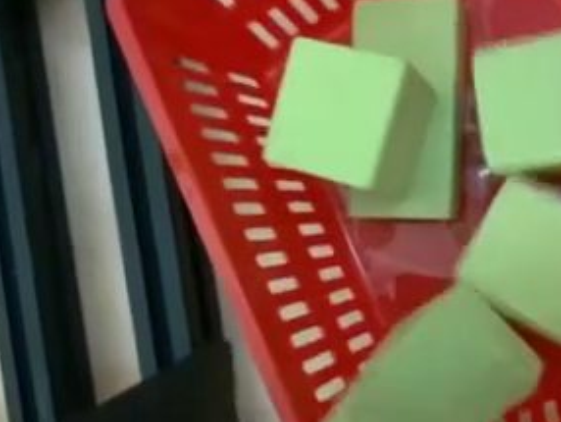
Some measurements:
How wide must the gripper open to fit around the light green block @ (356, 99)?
1.3 inches
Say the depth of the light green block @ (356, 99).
5.6 inches
